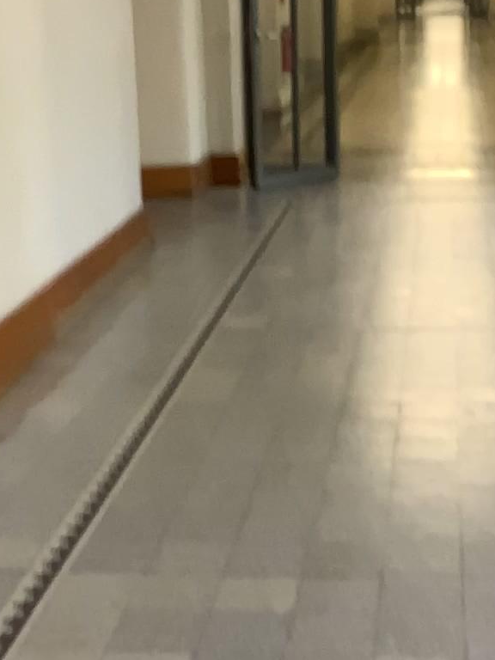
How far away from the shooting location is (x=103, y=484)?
13.7 ft

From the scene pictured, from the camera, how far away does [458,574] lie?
346 centimetres

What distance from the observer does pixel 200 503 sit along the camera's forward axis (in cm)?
401

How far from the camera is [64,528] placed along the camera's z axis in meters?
3.86
